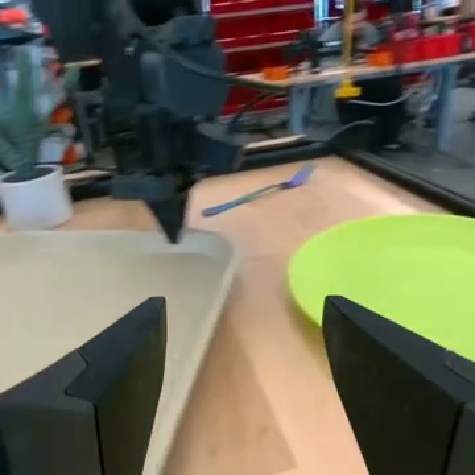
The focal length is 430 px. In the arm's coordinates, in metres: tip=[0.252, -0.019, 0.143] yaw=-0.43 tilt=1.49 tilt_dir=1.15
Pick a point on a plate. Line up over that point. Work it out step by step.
Plate: pixel (451, 290)
Spot straight below the gripper: below the picture
Gap right in the picture: about 0.189 m
Gap up in the picture: about 0.225 m
Picture right, in the arm's axes = (cos(yaw), sin(yaw)) = (cos(-0.43), sin(-0.43)) = (0.909, -0.417)
Picture up, in the arm's axes = (-sin(yaw), cos(yaw)) = (0.417, 0.909)
Move = gap right * picture right + gap up * picture up = 0.189 * (0.909, -0.417) + 0.225 * (0.417, 0.909) = (0.266, 0.126) m
Goal = tip + move = (0.252, -0.019) + (0.266, 0.126) = (0.518, 0.107) m
Distance to move = sqrt(0.266^2 + 0.126^2) = 0.294 m
Lined up to begin with (within 0.02 m)? 0.294 >= 0.02, so no
